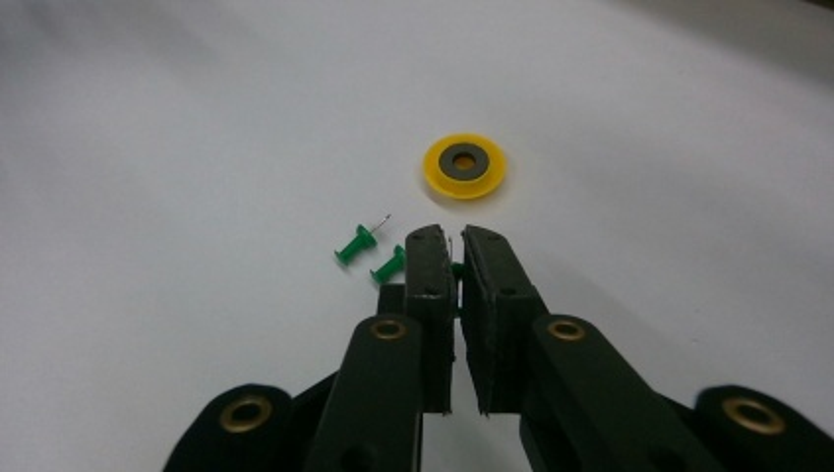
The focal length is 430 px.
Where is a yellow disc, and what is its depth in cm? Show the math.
Pixel: (465, 166)
Endpoints: (423, 166), (504, 166)
Size in pixels = 504 - 423 = 81 px
Actual size ≈ 2.8 cm
Depth = focal length × actual size / size in pixels = 430 × 2.8 / 81 = 14.9 cm
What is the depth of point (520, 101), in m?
0.17
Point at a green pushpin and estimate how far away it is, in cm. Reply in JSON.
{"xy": [362, 240], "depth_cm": 14.1}
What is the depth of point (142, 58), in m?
0.21
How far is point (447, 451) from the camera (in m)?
0.11
